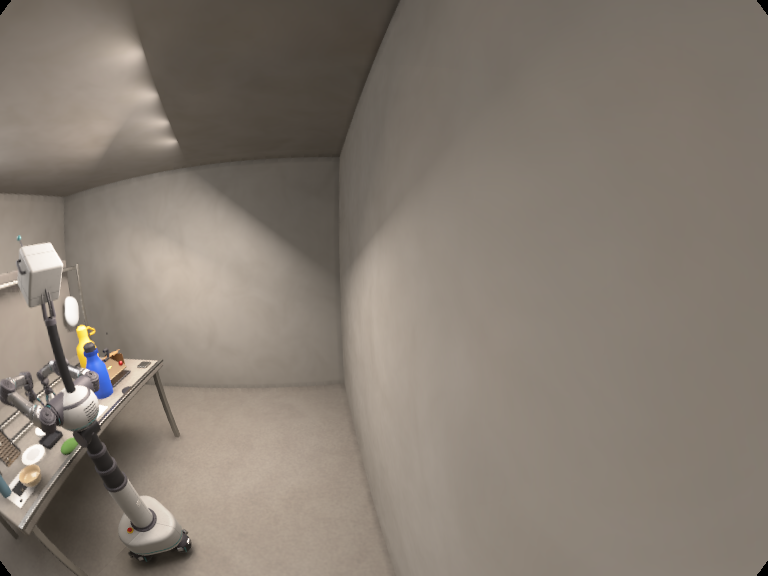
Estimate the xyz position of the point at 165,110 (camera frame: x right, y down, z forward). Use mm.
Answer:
(-1219, -990, 1027)

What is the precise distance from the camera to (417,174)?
0.580 m

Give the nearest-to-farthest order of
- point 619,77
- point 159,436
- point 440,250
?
point 619,77, point 440,250, point 159,436

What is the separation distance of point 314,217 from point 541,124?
265.1 cm

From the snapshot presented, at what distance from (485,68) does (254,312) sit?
2.893 meters

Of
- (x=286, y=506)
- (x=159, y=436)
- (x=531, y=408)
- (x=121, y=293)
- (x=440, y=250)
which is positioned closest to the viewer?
(x=531, y=408)

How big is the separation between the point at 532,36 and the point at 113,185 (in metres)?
3.806

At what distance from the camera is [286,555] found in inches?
40.42

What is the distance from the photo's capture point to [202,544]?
0.937 m

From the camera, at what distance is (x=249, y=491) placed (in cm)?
146.9

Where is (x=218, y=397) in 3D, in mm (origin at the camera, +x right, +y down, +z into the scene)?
(-1805, 1195, 2575)

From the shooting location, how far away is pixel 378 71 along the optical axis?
2.869 ft

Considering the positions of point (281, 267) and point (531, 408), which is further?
point (281, 267)

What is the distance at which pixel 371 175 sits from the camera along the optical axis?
107.2 centimetres

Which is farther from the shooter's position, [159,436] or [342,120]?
[159,436]

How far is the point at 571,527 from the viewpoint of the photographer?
16.8cm

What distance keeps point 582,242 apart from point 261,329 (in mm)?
2986

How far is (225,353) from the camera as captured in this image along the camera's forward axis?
2715 millimetres

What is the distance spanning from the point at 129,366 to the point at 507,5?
277.5cm

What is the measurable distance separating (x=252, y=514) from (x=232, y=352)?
5.985 ft

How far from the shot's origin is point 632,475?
0.412ft

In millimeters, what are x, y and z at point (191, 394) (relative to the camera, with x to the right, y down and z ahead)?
(-2172, 1202, 2535)

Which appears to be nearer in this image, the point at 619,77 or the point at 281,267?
the point at 619,77
